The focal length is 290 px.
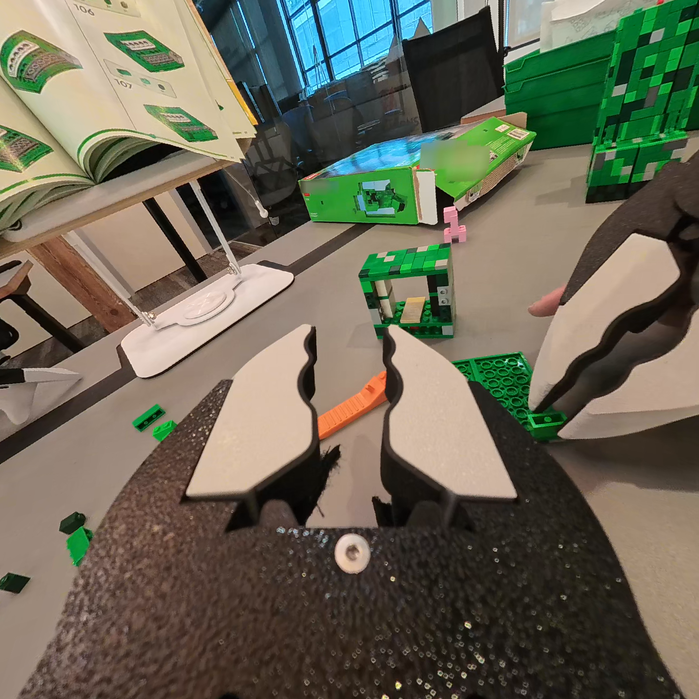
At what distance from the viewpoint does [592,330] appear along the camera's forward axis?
134 mm

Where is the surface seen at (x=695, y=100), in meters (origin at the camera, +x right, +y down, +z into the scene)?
(0.429, -0.308, 0.363)

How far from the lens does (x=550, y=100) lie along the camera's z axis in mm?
461

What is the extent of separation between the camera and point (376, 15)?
3756mm

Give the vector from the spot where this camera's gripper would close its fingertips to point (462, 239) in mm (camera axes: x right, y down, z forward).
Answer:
(133, -121, 202)

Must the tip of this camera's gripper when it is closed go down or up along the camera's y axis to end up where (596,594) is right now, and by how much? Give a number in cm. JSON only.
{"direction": "down", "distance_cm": 4.9}

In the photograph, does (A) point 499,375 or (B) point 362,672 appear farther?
(A) point 499,375

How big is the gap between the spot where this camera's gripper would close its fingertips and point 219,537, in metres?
0.103

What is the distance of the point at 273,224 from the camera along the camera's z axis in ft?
10.134

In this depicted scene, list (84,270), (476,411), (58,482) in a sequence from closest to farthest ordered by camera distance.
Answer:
(476,411)
(58,482)
(84,270)

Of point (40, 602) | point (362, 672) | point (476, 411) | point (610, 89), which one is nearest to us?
point (362, 672)

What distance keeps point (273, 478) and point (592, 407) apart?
137 millimetres

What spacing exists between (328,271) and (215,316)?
160 millimetres

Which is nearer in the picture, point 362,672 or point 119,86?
point 362,672

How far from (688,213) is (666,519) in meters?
0.125

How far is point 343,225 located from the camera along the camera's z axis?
1.727 ft

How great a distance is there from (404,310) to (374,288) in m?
0.036

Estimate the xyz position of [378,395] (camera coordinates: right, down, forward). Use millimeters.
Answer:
(20, 31, 201)

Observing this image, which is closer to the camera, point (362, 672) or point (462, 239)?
point (362, 672)

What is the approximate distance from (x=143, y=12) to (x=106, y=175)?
16.7 cm

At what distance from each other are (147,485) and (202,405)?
25mm

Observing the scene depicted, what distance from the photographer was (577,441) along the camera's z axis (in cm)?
15.2

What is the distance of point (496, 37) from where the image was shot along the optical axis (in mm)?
3024

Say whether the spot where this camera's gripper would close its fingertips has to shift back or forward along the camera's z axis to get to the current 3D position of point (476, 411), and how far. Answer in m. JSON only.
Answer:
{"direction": "back", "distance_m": 0.061}

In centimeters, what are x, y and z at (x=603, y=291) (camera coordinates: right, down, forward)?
(11.7, -2.7, 13.5)

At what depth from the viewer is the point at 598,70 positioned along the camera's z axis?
0.405 metres

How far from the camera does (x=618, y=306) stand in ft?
0.425
